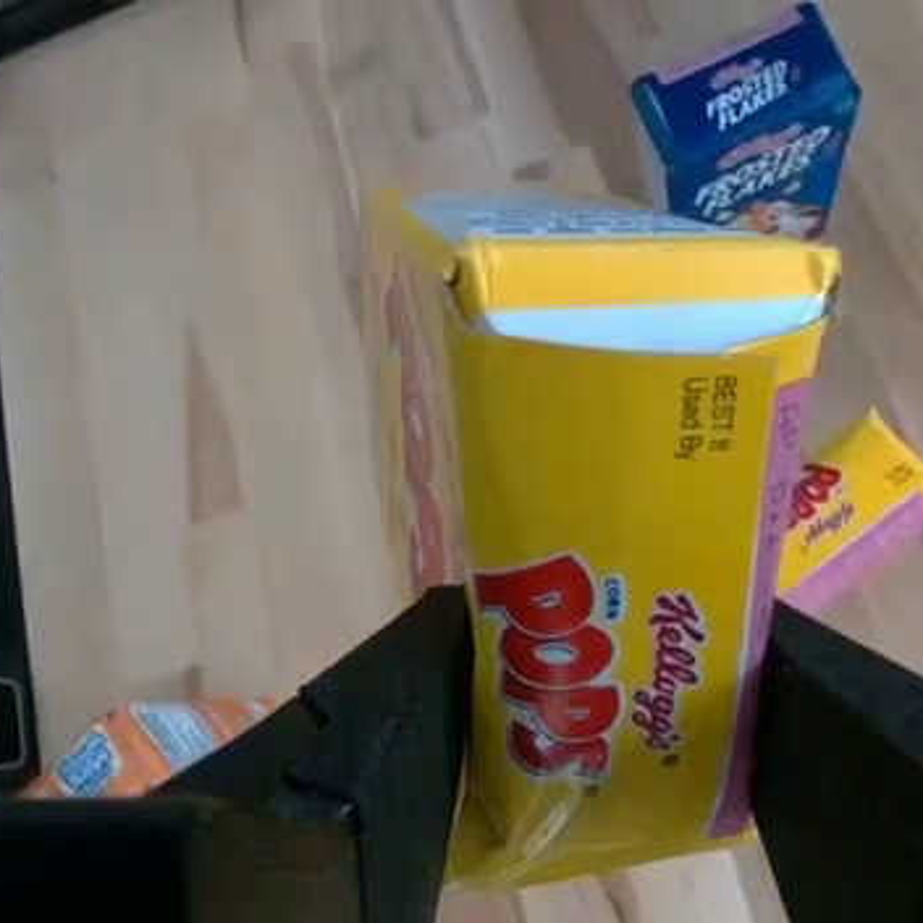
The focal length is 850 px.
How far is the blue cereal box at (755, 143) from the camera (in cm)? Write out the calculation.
True size ~ 7.6 cm
Edges: (660, 188), (858, 96)
Apparent size = sqrt((858 - 660)**2 + (188 - 96)**2) = 218 px
Depth = focal length * true size / apparent size = 850 * 7.6 / 218 = 29.6 cm
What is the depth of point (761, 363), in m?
0.073
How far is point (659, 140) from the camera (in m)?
0.304
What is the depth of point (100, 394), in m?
0.473
